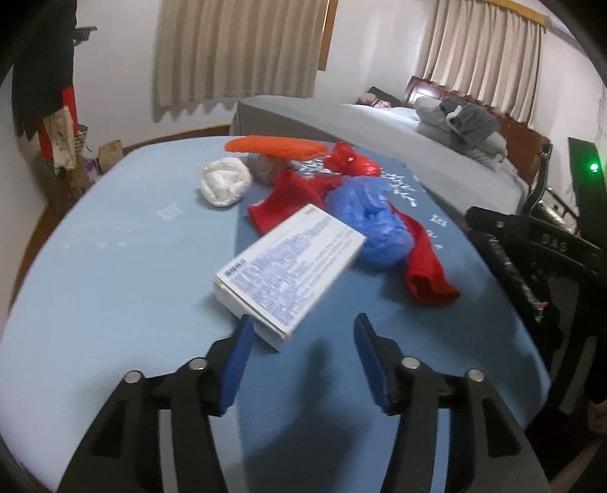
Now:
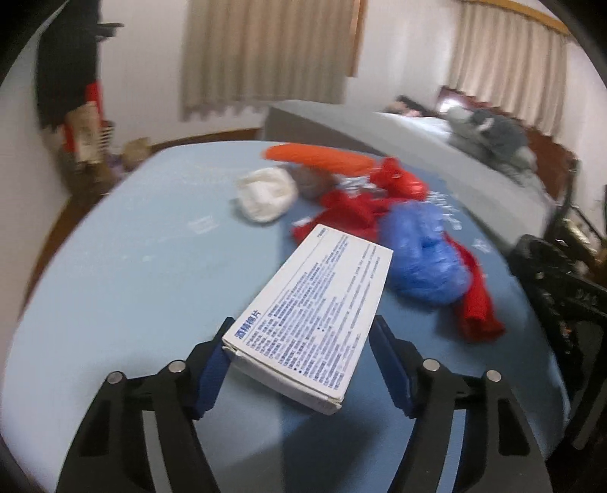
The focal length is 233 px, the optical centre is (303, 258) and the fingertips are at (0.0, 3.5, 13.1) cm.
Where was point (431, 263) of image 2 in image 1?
[372, 226]
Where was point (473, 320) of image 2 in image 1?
[418, 279]
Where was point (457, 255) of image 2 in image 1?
[401, 221]
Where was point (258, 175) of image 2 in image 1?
[218, 164]
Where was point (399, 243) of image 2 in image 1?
[343, 210]
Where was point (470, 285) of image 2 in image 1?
[413, 244]
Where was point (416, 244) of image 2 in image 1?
[359, 210]
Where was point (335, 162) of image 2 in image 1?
[288, 148]
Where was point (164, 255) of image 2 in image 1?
[136, 240]
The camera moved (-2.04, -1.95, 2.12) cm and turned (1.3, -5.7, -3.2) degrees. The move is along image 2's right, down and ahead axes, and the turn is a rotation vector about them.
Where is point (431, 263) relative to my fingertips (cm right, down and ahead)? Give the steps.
Match in image 1: (372, 226)
Lens distortion: too large to triangulate
Depth ≈ 15.8 cm
Right of the camera ≈ 9.7 cm
Down from the camera ≈ 0.4 cm
Offset = (right, down, depth) - fingertips = (9.7, 0.4, 15.8) - (0.0, 3.5, 13.1) = (9.7, -3.1, 2.7) cm
Between the fingers? no
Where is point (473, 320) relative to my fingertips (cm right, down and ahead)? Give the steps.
Match in image 1: (418, 279)
Lens distortion: too large to triangulate
Depth ≈ 13.7 cm
Right of the camera ≈ 12.9 cm
Down from the camera ≈ 4.7 cm
Offset = (right, down, depth) - fingertips = (12.9, 4.7, 13.7) - (0.0, 3.5, 13.1) = (12.9, 1.2, 0.6) cm
Between the fingers? no
